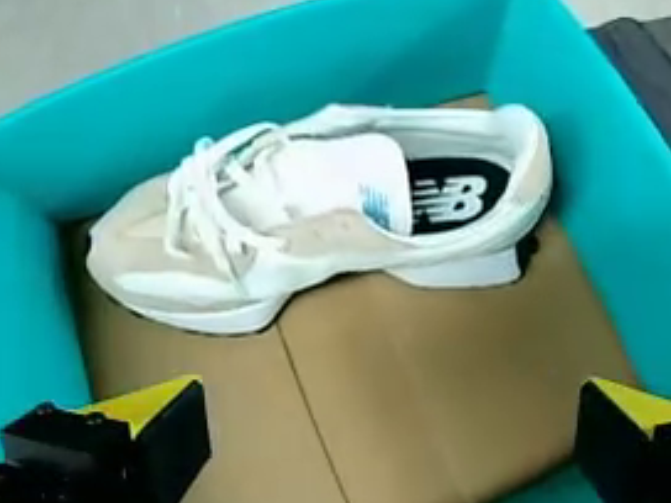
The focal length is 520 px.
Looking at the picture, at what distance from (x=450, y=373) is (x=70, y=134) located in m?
0.278

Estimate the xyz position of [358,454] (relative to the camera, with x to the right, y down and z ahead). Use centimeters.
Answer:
(1.2, 12.8, 30.8)

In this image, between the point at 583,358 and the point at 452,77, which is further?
the point at 452,77

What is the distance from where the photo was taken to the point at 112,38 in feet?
4.718

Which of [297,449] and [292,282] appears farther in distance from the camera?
[297,449]

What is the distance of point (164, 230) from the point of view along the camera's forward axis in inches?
11.18

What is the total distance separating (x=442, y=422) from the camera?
31.1 cm

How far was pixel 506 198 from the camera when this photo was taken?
25.0 centimetres

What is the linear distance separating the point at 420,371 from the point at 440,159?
0.446ft

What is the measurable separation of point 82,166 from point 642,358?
0.390 m

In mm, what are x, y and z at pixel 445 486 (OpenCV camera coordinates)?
(65, 149, 297)

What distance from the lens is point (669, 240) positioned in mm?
237

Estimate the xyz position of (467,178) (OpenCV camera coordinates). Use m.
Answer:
(0.082, -0.045, 0.312)

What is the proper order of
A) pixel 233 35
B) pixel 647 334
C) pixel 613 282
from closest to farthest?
1. pixel 233 35
2. pixel 647 334
3. pixel 613 282

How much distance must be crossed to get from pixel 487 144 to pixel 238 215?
0.487 feet

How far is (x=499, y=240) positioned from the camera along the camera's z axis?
272 mm

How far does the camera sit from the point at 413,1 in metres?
0.274

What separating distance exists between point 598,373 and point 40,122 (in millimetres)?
384

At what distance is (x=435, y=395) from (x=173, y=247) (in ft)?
0.596

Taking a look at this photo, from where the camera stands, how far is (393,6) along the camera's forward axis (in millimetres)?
273

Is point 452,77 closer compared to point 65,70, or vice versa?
point 452,77

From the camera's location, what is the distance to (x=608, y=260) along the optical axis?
30.4 centimetres

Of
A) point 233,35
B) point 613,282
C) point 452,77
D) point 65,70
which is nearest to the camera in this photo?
point 233,35
